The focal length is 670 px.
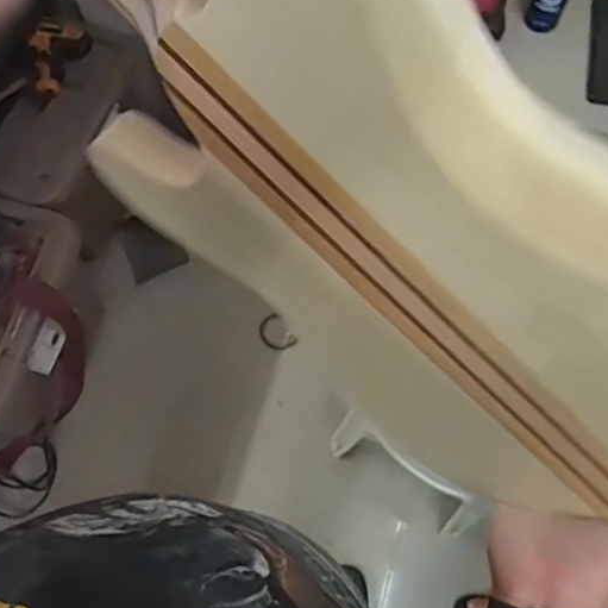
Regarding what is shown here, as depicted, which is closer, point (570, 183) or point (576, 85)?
point (570, 183)

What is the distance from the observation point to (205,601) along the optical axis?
0.30 m

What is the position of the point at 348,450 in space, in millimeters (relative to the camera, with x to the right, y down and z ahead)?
(94, 311, 1419)

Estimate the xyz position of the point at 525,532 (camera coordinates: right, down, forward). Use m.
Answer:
(0.149, 0.153, 0.447)

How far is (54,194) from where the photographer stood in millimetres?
1309

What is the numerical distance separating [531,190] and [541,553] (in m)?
0.28

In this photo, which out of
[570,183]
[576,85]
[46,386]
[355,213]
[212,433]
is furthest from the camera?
[212,433]

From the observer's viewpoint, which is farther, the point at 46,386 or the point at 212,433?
the point at 212,433

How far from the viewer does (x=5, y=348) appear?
116.7 cm

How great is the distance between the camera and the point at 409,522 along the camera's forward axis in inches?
54.03

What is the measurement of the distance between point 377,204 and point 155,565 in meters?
0.20

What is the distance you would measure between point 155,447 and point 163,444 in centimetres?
2.1

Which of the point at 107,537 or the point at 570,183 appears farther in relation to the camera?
the point at 107,537

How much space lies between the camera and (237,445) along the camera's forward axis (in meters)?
1.52

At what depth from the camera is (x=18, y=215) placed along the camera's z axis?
4.032 ft

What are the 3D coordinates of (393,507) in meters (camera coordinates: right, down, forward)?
(0.184, 0.419, 1.374)

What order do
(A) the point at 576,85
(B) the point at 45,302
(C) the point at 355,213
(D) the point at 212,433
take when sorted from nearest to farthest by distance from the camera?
1. (C) the point at 355,213
2. (A) the point at 576,85
3. (B) the point at 45,302
4. (D) the point at 212,433

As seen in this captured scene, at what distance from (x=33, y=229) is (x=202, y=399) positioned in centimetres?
56.3

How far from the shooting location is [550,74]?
781mm

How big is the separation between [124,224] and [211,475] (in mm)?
653

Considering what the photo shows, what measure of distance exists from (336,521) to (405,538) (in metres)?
0.15

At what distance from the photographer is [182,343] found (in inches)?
63.13

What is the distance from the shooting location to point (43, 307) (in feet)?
3.98
